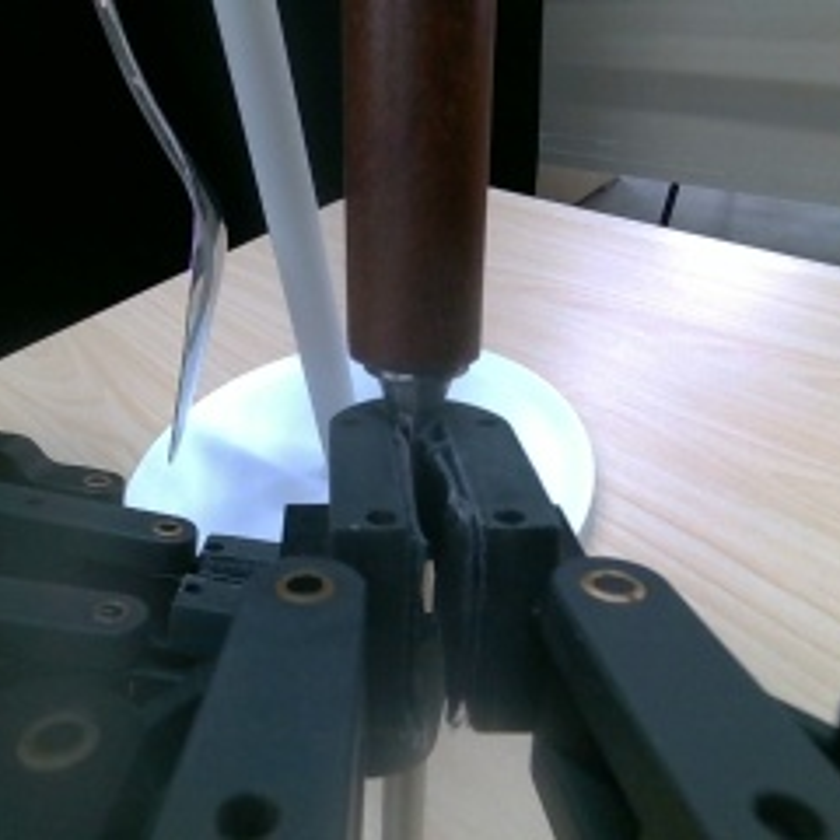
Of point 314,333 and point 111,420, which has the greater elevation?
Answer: point 314,333
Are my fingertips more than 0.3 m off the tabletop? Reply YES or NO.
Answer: NO
